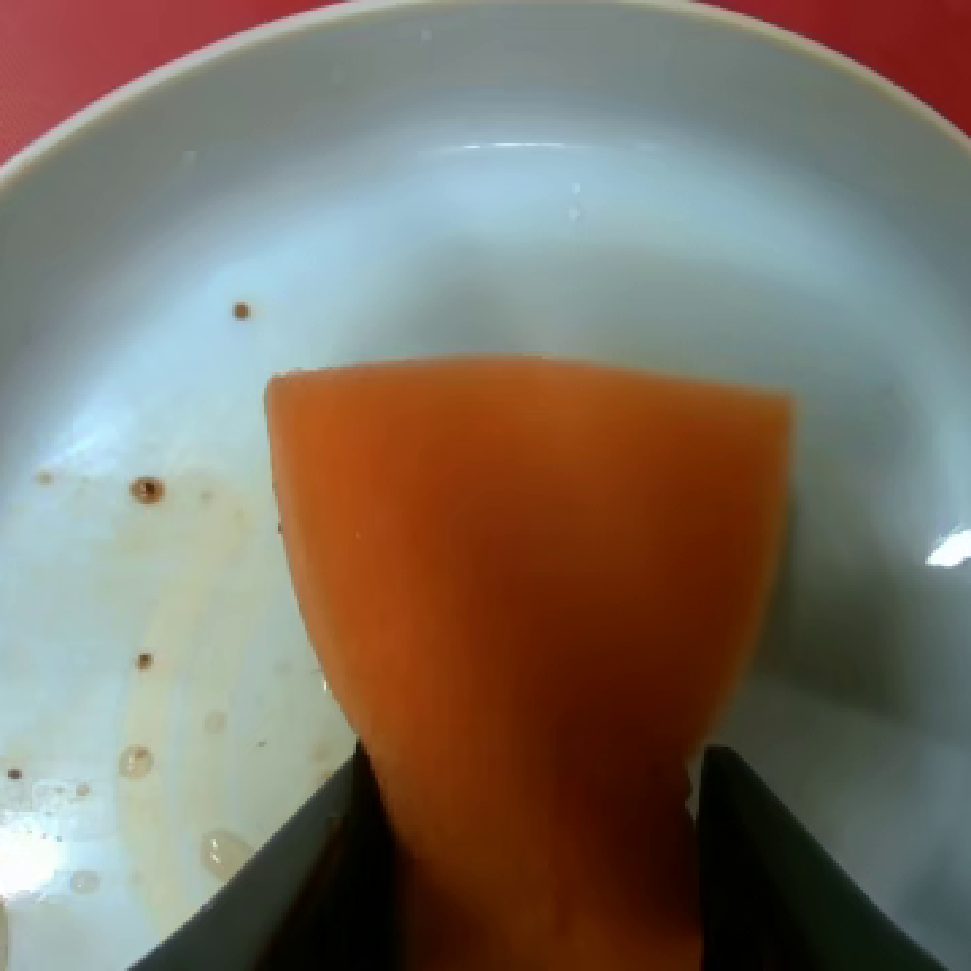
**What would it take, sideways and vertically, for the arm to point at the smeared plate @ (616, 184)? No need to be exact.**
Right: 0 in, up: 2 in.

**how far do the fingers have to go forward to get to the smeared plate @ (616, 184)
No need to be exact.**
Around 2 in.

